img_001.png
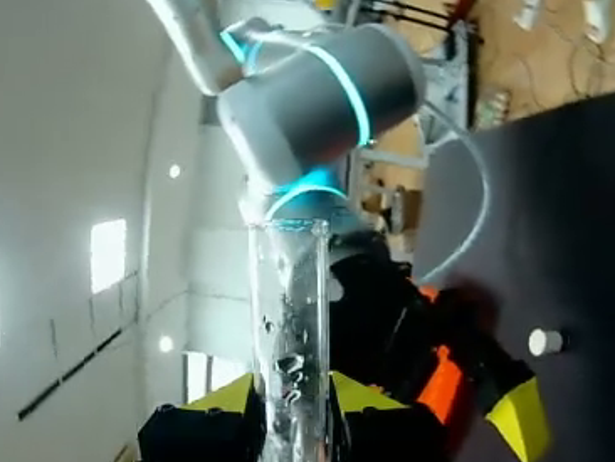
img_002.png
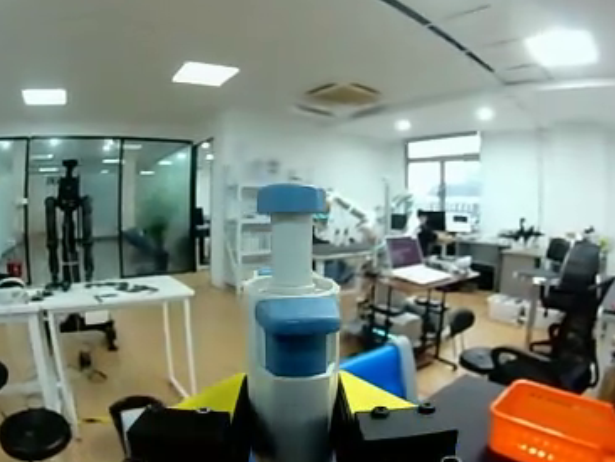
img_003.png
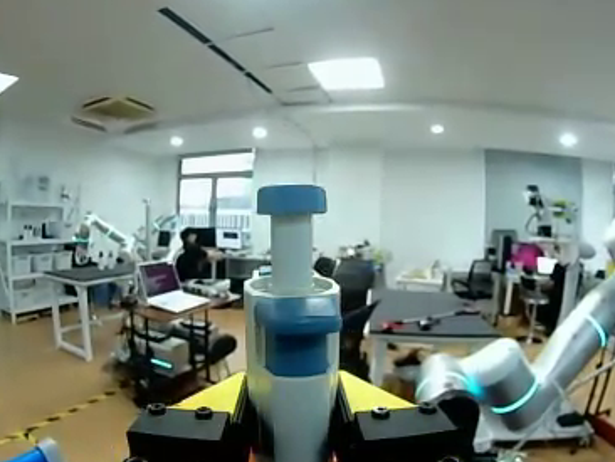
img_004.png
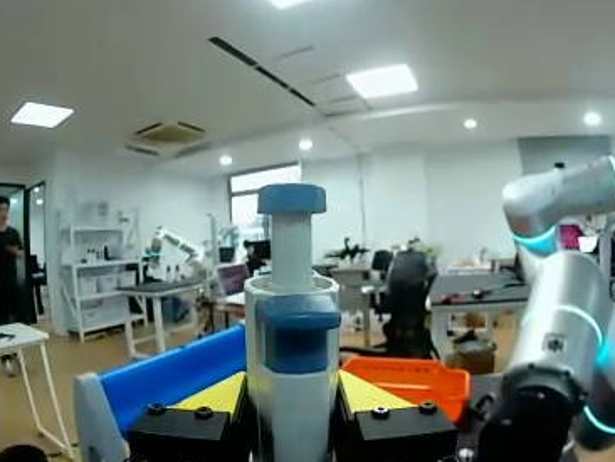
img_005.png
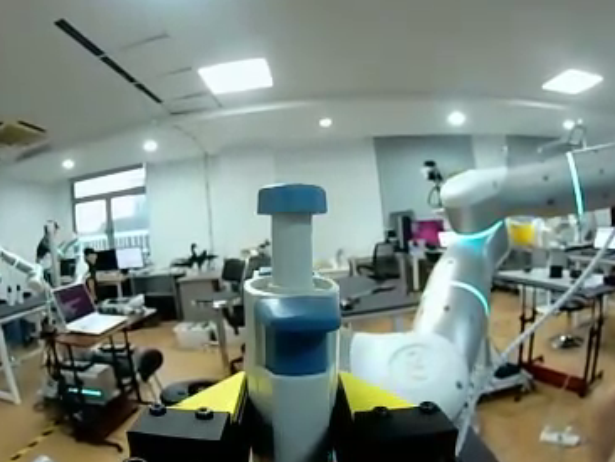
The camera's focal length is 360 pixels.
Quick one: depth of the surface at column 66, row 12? about 1.47 meters
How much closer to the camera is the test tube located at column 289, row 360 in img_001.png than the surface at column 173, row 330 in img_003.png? 2.74 meters
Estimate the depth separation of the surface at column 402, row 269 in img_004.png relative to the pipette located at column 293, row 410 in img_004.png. about 2.59 meters
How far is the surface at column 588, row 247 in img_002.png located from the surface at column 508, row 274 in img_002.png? about 1.32 meters
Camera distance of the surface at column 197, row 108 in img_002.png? about 4.80 meters
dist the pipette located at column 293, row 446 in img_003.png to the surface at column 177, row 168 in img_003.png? about 6.87 meters
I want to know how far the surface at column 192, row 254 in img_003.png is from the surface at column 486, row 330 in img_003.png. about 4.10 meters
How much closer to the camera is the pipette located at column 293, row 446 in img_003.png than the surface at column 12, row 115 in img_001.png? 1.38 meters
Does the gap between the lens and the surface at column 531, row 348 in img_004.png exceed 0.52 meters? no
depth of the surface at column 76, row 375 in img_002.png about 2.02 meters
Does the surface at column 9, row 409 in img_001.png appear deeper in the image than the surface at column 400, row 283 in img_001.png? yes
